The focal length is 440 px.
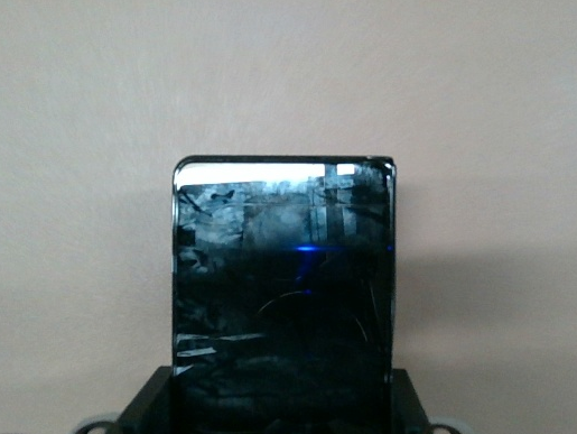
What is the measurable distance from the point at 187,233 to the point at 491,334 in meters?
0.140

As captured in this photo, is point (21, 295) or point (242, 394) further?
point (21, 295)

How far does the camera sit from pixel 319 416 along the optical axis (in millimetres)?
141

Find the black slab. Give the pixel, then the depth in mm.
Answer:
[284,283], 141 mm

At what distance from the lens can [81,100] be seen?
0.193m

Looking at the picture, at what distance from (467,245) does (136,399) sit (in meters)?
0.144

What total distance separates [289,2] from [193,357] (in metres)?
0.149

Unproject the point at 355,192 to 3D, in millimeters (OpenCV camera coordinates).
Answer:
(22, -8, 141)

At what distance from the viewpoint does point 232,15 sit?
18.9 cm

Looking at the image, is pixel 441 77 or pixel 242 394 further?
pixel 441 77

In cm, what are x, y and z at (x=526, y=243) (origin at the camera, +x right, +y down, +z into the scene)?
(10.6, 1.2, 18.6)

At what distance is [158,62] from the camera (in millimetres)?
191

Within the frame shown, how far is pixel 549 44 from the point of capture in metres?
0.184

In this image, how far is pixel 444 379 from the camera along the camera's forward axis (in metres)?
0.189

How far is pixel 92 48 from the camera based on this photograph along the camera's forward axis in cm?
19.2

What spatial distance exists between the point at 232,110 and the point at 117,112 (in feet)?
0.164

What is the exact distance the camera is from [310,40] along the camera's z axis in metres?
0.188
